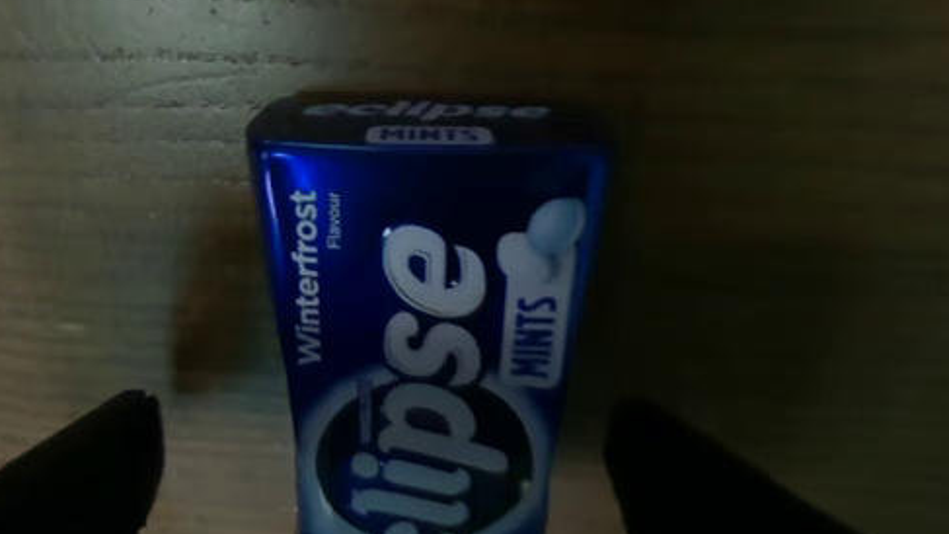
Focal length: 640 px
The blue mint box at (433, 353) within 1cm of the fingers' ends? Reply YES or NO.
NO.
